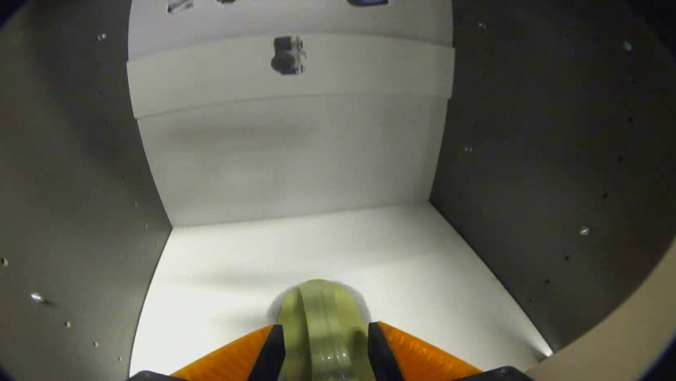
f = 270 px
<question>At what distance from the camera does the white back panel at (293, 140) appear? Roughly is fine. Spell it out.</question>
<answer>two hundred seventy-two millimetres</answer>
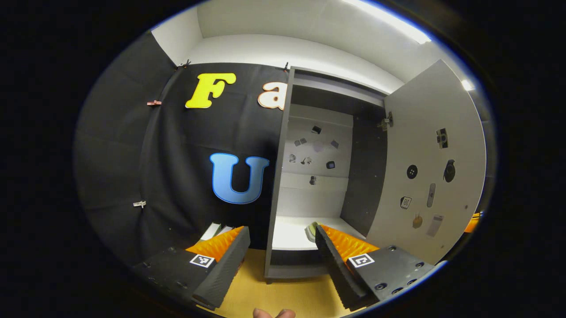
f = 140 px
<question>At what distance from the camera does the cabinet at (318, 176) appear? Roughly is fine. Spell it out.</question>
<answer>six hundred fifty-four millimetres</answer>
